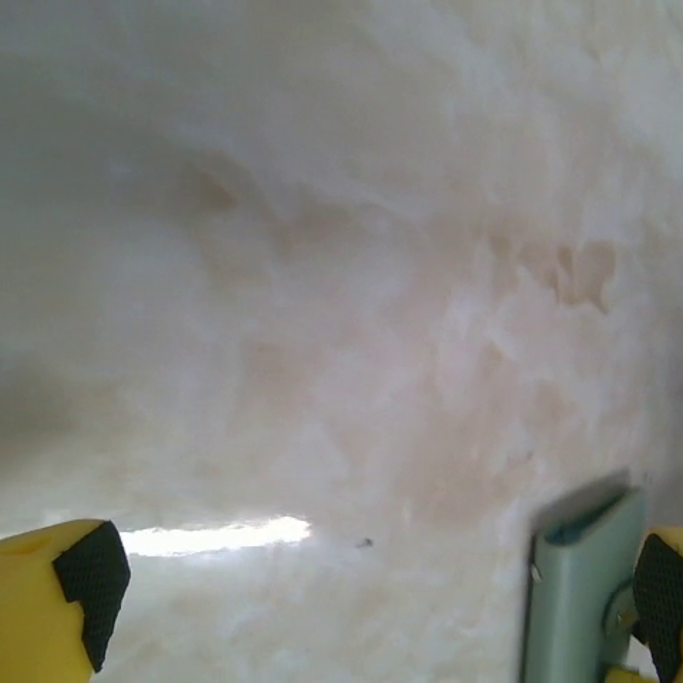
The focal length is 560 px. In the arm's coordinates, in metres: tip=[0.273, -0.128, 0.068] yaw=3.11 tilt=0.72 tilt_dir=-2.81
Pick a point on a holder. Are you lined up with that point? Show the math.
Holder: pixel (579, 591)
Spot straight below the gripper: (232, 446)
Error right in the image ~ 0.138 m
Error up in the image ~ -0.094 m
Image right, in the arm's axes = (cos(yaw), sin(yaw)) = (cos(3.11), sin(3.11)) = (-1.000, 0.032)
Image up, in the arm's axes = (-sin(yaw), cos(yaw)) = (-0.032, -1.000)
Move = error right * image right + error up * image up = 0.138 * (-1.000, 0.032) + (-0.094) * (-0.032, -1.000) = (-0.135, 0.098) m
Target = tip + move = (0.273, -0.128) + (-0.135, 0.098) = (0.138, -0.030) m
Distance to move = sqrt((-0.135)**2 + 0.098**2) = 0.167 m
Lined up (within 0.02 m)? 0.167 >= 0.02, so no
